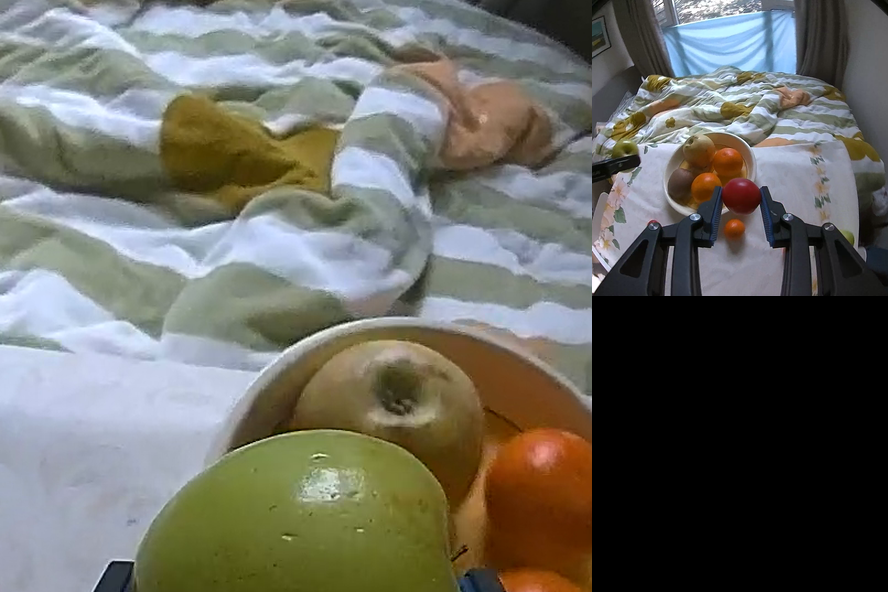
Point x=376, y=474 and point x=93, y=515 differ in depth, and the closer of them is point x=376, y=474.
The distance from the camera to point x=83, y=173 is 59.9cm.
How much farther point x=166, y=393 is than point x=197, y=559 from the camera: 19.8cm.
